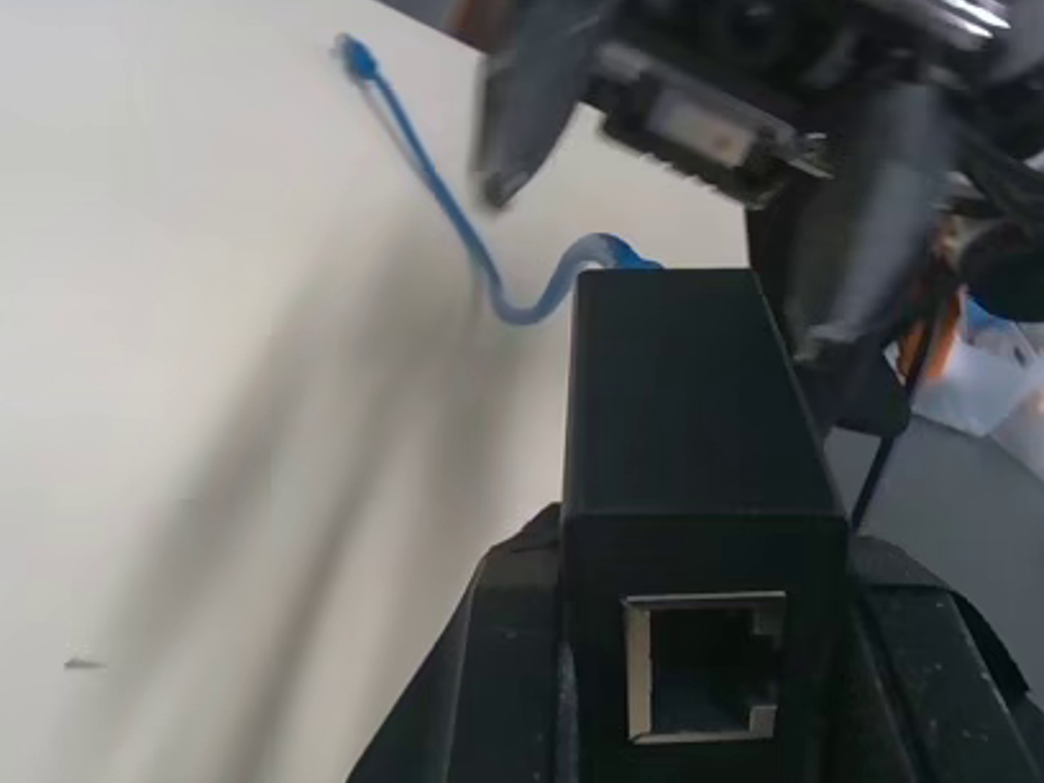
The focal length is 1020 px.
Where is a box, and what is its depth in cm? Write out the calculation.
Position in the image: (692, 615)
Edge pixels: (565, 643), (834, 634)
Size in pixels = √((834 − 565)² + (643 − 634)²) = 269 px
Physical size ≈ 2.0 cm
Distance = focal length × physical size ÷ size in pixels = 1020 × 2.0 ÷ 269 = 7.6 cm
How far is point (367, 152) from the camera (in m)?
0.419
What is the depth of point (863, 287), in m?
0.137
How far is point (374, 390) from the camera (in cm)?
30.0
